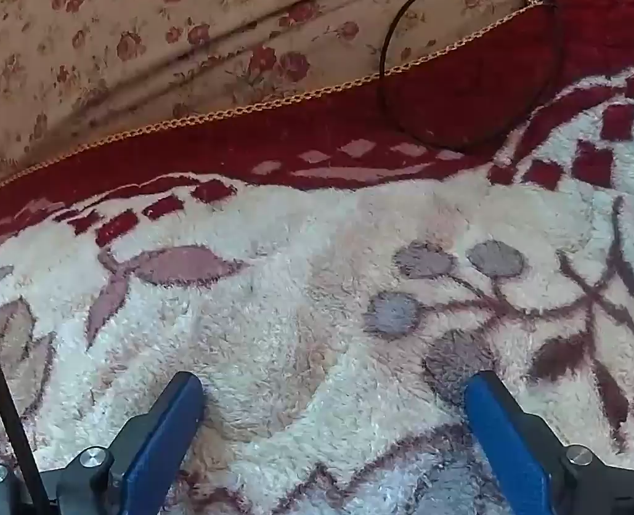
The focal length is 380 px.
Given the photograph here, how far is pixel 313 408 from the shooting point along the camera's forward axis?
0.109 metres

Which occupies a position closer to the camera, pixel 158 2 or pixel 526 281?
pixel 526 281

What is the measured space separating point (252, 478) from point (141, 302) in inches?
3.41

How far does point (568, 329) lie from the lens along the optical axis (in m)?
0.120

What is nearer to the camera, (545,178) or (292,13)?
(545,178)

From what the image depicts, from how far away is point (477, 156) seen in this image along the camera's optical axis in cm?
21.5

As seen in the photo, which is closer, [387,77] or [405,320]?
[405,320]

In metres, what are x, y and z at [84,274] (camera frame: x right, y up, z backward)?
(-0.117, -0.007, -0.165)

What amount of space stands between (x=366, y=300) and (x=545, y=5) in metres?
0.270

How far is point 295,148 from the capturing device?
0.240 metres

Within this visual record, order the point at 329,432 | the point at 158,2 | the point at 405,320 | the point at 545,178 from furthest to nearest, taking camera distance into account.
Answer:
the point at 158,2, the point at 545,178, the point at 405,320, the point at 329,432

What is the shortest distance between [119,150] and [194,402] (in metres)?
0.255

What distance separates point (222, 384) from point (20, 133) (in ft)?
1.175

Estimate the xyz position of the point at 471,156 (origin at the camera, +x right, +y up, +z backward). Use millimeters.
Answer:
(95, 63, -216)

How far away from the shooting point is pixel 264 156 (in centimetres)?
23.5

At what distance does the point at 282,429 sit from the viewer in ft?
0.344

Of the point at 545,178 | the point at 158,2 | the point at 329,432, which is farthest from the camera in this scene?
the point at 158,2

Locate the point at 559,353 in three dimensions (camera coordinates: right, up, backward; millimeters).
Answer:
(88, -34, -113)

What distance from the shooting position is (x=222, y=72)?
27.5cm

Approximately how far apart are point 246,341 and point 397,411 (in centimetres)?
5.6

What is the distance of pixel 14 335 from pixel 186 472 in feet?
0.389

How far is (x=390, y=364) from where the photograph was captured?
0.386ft

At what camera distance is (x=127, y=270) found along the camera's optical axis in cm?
16.3
